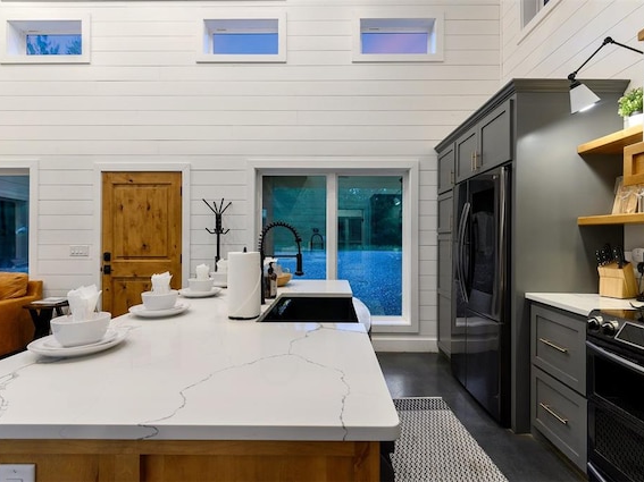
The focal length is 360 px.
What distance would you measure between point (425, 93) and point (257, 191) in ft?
7.34

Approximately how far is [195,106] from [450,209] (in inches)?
121

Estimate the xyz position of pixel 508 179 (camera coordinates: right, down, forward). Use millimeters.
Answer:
(1265, -416, 2429)

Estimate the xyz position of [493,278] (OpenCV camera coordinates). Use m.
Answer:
(1.22, 0.27, 2.54)

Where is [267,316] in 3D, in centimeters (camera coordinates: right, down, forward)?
(-28, 39, 188)

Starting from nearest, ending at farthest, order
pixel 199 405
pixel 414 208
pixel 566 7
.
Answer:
pixel 199 405 → pixel 566 7 → pixel 414 208

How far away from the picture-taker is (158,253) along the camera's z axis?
423 centimetres

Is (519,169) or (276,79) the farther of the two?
(276,79)

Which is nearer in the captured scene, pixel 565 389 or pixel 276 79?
pixel 565 389

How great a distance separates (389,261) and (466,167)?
1.53 metres

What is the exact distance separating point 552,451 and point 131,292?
165 inches

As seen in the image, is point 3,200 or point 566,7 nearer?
point 566,7

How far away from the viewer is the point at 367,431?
2.28ft

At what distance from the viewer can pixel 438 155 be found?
4032 mm

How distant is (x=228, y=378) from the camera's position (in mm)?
921

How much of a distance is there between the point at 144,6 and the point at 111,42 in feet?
1.84

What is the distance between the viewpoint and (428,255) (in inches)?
163

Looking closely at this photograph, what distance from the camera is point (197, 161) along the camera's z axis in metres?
4.22

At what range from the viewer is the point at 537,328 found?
229 centimetres

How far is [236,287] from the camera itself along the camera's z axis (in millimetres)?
1601

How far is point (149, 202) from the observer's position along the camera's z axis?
4231mm

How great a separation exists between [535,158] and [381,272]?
2.33 m

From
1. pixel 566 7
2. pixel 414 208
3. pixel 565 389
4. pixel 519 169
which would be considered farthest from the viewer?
pixel 414 208
